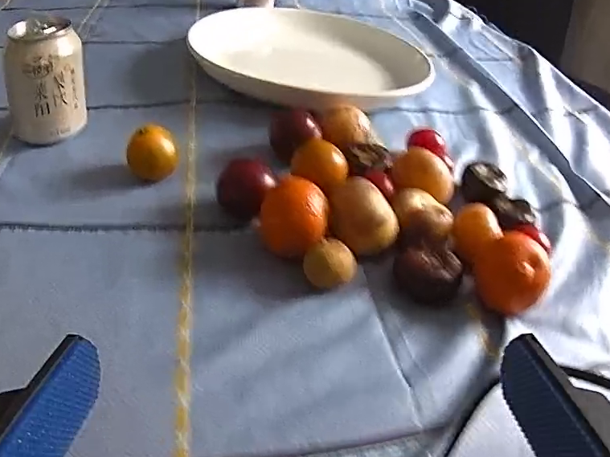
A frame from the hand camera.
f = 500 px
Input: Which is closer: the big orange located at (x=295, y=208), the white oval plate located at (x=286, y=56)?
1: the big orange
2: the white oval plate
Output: 1
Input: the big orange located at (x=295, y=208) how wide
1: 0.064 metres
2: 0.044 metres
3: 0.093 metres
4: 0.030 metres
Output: 2
